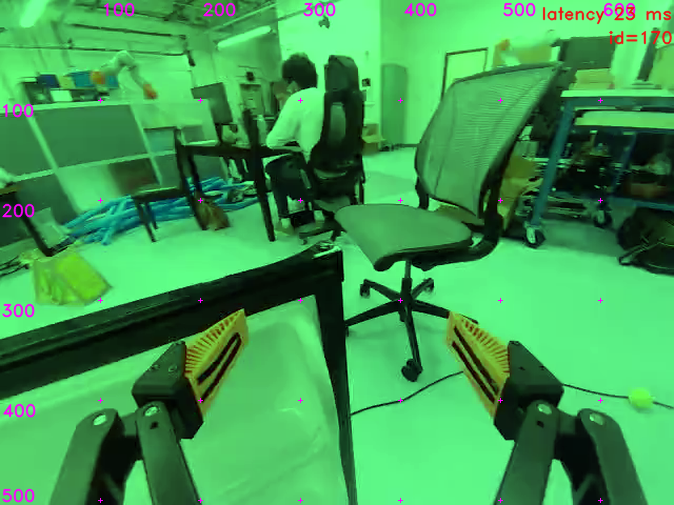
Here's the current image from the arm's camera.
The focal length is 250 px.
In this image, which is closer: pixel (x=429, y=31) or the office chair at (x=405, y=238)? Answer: The office chair at (x=405, y=238)
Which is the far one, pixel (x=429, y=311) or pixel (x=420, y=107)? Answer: Pixel (x=420, y=107)
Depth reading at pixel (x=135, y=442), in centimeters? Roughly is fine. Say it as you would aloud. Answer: Ten centimetres
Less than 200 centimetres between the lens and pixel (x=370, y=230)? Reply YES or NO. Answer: YES
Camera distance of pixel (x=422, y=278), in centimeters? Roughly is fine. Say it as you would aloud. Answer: One hundred sixty-one centimetres
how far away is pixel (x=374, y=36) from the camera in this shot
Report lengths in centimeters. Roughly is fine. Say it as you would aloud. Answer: Five hundred fifty centimetres
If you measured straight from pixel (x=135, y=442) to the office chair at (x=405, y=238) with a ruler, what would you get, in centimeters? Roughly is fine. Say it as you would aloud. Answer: Eighty-one centimetres
